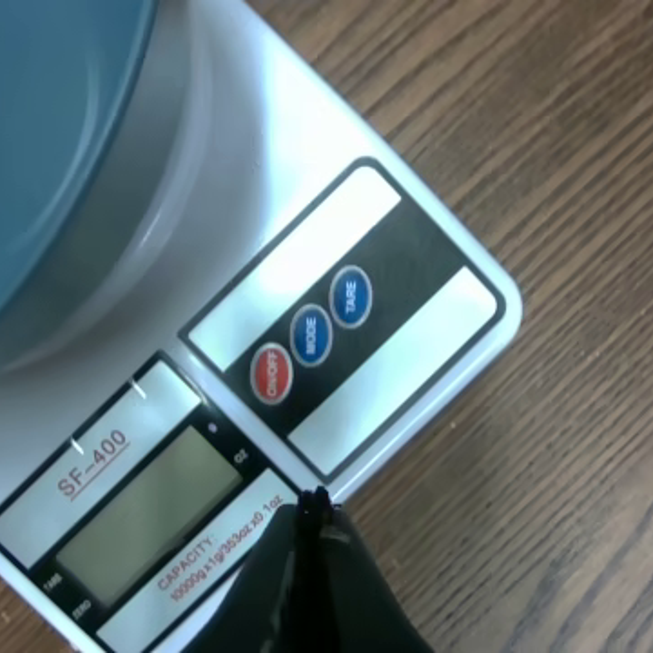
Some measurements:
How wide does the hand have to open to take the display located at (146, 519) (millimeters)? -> 21
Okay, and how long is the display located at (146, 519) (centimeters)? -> 5.1
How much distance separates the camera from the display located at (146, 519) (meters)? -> 0.156
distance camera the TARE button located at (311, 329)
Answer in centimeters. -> 15.4
